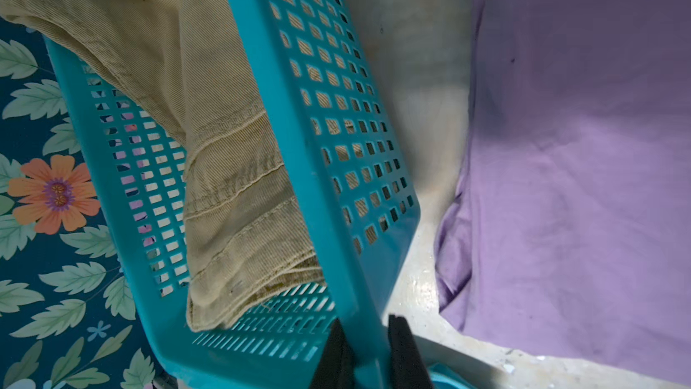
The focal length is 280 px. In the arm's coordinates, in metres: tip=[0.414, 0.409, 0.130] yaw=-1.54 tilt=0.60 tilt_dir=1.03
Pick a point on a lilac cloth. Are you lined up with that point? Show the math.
Lilac cloth: at (596, 237)
Spot straight below the gripper: (442, 238)
Offset right in the image ≈ 0.074 m
Offset up in the image ≈ 0.018 m
Image right, in the arm's axes = (cos(yaw), sin(yaw)) = (cos(-1.54), sin(-1.54)) = (0.031, -1.000)
Image up, in the arm's axes = (-sin(yaw), cos(yaw)) = (1.000, 0.031)
Move = offset right · image right + offset up · image up = 0.074 · (0.031, -1.000) + 0.018 · (1.000, 0.031) = (0.020, -0.073) m
Goal = tip + move = (0.414, 0.409) + (0.020, -0.073) = (0.434, 0.336) m
Distance to move = √(0.020² + (-0.073)²) = 0.076 m
Lined up (within 0.02 m)? 0.076 ≥ 0.02, so no
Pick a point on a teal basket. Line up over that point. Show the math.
Teal basket: at (251, 363)
Spot straight below the gripper: (442, 238)
Offset right in the image ≈ -0.075 m
Offset up in the image ≈ -0.049 m
Image right, in the arm's axes = (cos(yaw), sin(yaw)) = (cos(-1.54), sin(-1.54)) = (0.031, -1.000)
Image up, in the arm's axes = (-sin(yaw), cos(yaw)) = (1.000, 0.031)
Move = offset right · image right + offset up · image up = -0.075 · (0.031, -1.000) + (-0.049) · (1.000, 0.031) = (-0.051, 0.073) m
Goal = tip + move = (0.414, 0.409) + (-0.051, 0.073) = (0.363, 0.482) m
Distance to move = √((-0.051)² + 0.073²) = 0.089 m
Lined up already (within 0.02 m)? 0.089 ≥ 0.02, so no
